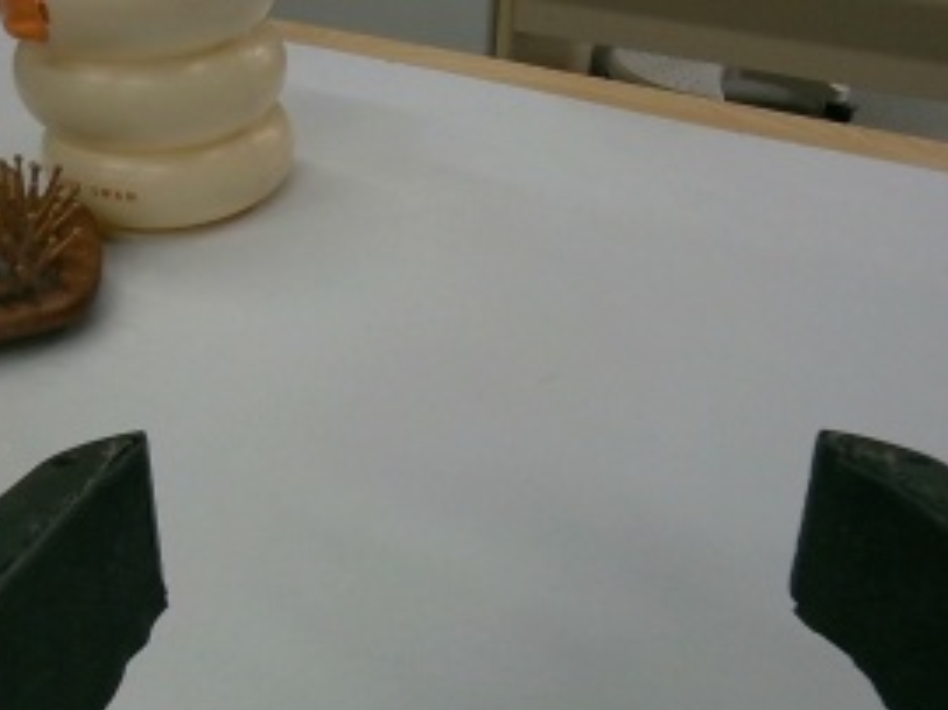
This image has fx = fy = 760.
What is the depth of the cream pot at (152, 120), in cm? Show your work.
Real span ≈ 9.4 cm
Opposite edges: (33, 115), (285, 115)
Span in the image = 285 - 33 = 252 px
Depth = focal length * real span / span in the image = 760 * 9.4 / 252 = 28.3 cm
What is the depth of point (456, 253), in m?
0.291
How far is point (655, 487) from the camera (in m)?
0.204
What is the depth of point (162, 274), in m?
0.280
